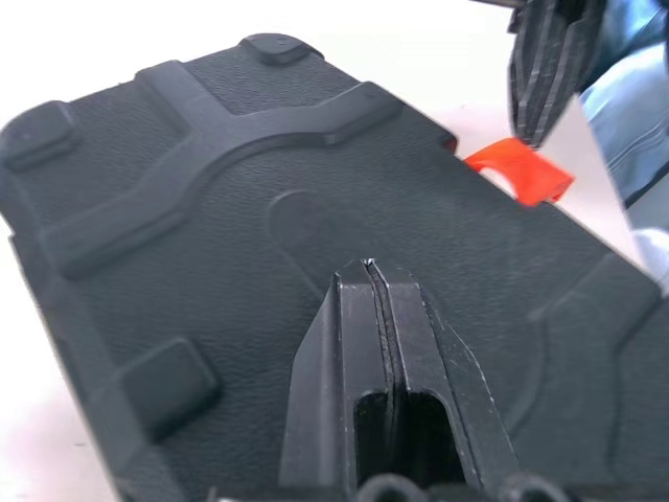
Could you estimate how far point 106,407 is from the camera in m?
0.086

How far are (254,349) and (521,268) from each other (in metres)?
0.071

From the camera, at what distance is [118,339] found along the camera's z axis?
3.68 inches

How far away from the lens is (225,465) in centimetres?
8.0

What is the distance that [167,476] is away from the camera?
0.259ft

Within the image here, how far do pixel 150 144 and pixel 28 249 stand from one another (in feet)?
0.145

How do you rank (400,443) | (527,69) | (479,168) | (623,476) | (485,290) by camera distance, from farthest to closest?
(527,69), (479,168), (485,290), (623,476), (400,443)

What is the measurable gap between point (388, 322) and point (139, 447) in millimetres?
56

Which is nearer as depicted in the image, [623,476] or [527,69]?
[623,476]

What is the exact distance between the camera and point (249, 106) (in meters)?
0.137

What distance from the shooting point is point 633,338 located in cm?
9.9

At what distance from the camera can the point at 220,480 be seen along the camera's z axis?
79 millimetres

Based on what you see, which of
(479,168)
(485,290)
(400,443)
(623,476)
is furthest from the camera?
(479,168)

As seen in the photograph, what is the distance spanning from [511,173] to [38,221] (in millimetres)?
135

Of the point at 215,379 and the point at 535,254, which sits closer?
the point at 215,379

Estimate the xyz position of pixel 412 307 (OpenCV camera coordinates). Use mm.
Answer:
(14, 9, 71)

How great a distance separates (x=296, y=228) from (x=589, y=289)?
0.078 metres

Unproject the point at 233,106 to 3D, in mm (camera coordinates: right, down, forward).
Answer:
(-33, -49, 137)

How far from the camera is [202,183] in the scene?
11.8 cm

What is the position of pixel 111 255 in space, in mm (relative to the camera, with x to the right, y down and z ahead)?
(-56, 0, 104)

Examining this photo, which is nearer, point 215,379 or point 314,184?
point 215,379

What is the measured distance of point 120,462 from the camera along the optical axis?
0.080 meters

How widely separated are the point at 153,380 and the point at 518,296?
8.9 cm
